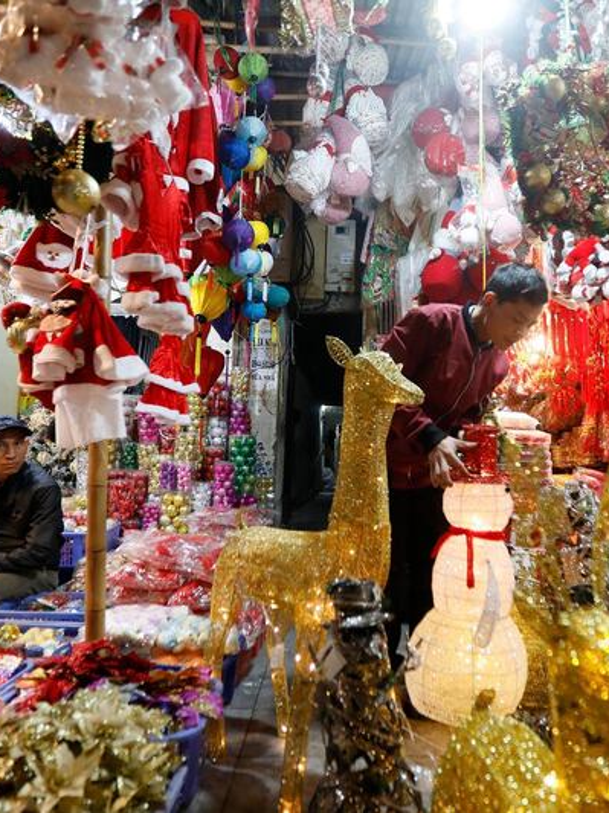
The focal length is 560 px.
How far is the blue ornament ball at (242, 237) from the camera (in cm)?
316.4
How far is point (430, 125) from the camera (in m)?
3.71
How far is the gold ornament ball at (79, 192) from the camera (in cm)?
145.6
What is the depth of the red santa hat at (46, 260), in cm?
184.6
